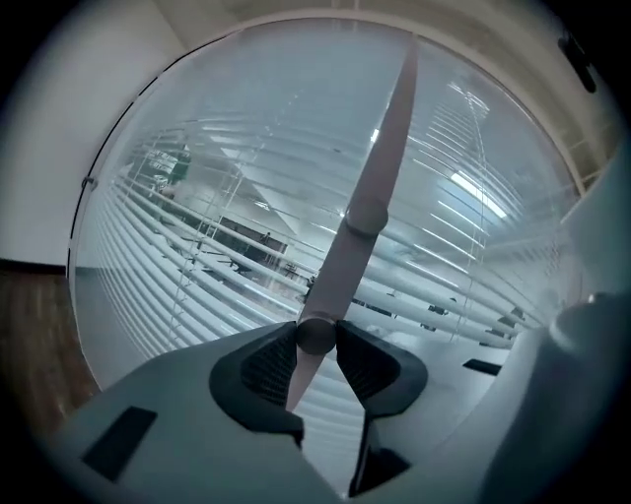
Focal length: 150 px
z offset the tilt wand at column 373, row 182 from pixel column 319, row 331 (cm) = 2.1
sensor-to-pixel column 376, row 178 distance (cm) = 11.9
